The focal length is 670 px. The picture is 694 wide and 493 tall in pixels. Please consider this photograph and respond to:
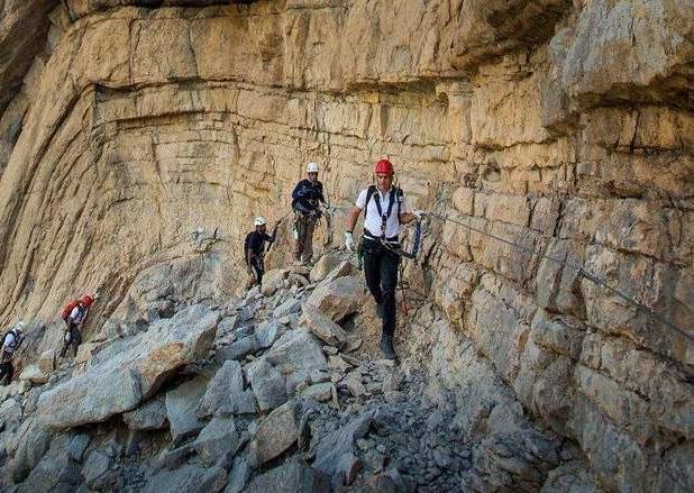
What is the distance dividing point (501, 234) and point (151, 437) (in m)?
4.50

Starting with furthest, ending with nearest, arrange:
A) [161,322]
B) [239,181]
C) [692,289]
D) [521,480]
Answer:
[239,181], [161,322], [521,480], [692,289]

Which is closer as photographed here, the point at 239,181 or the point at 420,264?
the point at 420,264

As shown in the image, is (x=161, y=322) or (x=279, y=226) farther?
(x=279, y=226)

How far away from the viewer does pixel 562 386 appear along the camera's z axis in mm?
4633

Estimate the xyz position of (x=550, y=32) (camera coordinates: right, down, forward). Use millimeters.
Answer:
(1765, -1858, 5836)

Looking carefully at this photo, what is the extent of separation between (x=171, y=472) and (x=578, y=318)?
4.30m

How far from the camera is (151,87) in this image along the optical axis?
16750 millimetres

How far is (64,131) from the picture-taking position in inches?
688

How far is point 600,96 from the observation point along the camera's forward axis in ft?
14.5

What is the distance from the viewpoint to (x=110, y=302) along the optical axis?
54.4 ft

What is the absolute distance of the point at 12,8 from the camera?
56.1ft

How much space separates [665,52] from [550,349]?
7.27ft

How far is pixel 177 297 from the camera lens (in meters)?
15.8

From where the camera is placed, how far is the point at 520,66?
6512 millimetres

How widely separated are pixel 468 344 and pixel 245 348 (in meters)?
3.01

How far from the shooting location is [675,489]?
346 centimetres

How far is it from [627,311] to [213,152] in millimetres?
13819

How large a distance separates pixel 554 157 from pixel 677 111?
182cm

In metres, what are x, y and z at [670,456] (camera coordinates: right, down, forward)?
(1.72, 1.12, 3.58)

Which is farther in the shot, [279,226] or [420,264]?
[279,226]

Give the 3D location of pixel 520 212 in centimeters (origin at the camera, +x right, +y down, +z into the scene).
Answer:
(158, -31, 612)

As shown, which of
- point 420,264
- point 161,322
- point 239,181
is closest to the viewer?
point 420,264
